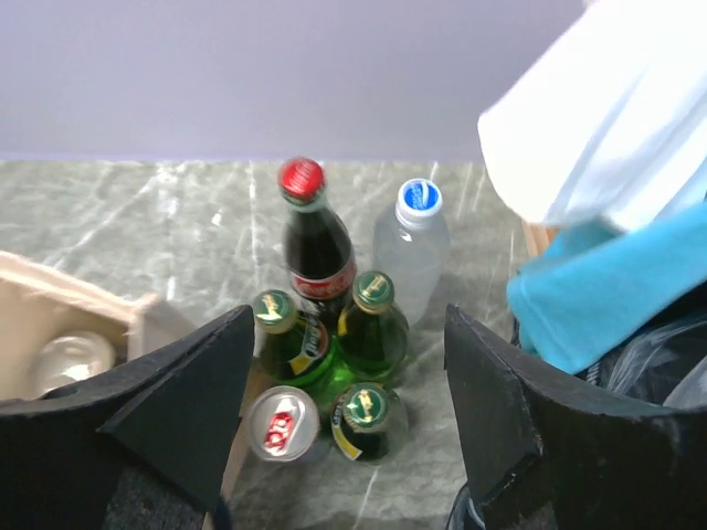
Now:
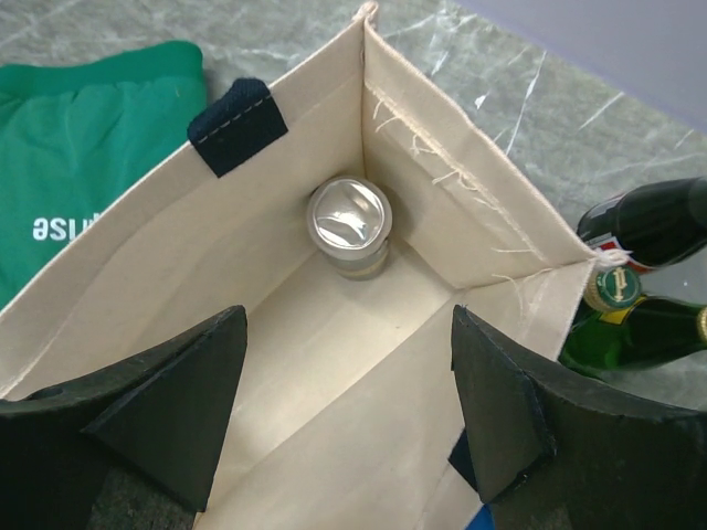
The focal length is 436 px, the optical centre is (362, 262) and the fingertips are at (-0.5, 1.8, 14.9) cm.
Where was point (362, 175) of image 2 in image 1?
[84, 328]
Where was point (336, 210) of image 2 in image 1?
[61, 369]
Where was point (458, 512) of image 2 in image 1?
out of view
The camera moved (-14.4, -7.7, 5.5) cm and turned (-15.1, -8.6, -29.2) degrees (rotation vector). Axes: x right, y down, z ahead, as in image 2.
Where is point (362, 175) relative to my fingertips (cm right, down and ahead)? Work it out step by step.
Same point in image 1: (84, 328)
Lens distortion: small
With the camera's turn undone = (84, 328) rotated by (15.1, 8.6, 29.2) degrees = (190, 94)
Disparity in x = 190 - 362 = -172 px
Pixels from centre = 190 - 362 = -172 px
Depth = (focal length · move right - pixels from centre · move ahead) / disparity = (436 · (-14.4) - (-172) · 5.5) / (-172) = (-6278.4 - (-946)) / (-172) = -5332.4 / (-172) = 31.0 cm
Right of the camera = (x - centre x) · depth / focal length = (362 - 362) · 31.0 / 436 = 0.0 cm
Down from the camera = (y - centre y) · depth / focal length = (175 - 262) · 31.0 / 436 = -6.2 cm
Offset = (right, down, depth) - fingertips = (0.0, -6.2, 31.0) - (-0.5, 1.8, 14.9) = (0.5, -8.0, 16.1) cm
Between the fingers? no
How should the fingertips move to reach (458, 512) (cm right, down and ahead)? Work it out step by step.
Same point in image 1: out of view, so can't triangulate
Estimated depth ≈ 15.7 cm
Right of the camera = (x - centre x) · depth / focal length = (458 - 362) · 15.7 / 436 = 3.5 cm
Down from the camera = (y - centre y) · depth / focal length = (512 - 262) · 15.7 / 436 = 9.0 cm
Offset = (right, down, depth) - fingertips = (3.5, 9.0, 15.7) - (-0.5, 1.8, 14.9) = (4.0, 7.2, 0.8) cm
Between the fingers? no
